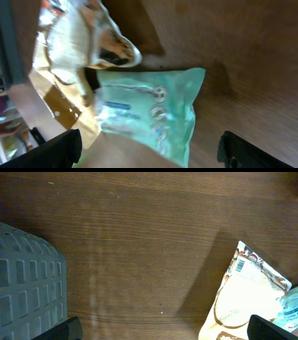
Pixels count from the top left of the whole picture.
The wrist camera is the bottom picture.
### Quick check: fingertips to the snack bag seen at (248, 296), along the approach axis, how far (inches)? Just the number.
7.4

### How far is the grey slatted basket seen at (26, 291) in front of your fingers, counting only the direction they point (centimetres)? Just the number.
9.7

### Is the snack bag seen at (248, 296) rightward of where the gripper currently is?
yes

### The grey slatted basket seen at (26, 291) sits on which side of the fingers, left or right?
left

